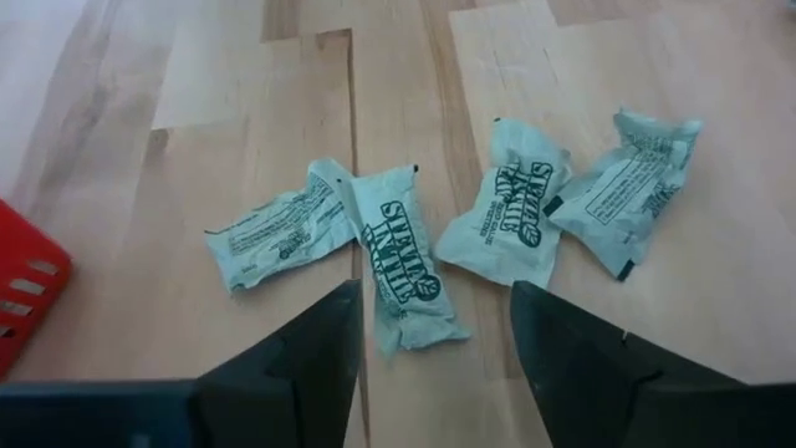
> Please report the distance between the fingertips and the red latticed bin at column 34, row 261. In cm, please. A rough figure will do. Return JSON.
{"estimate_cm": 13}
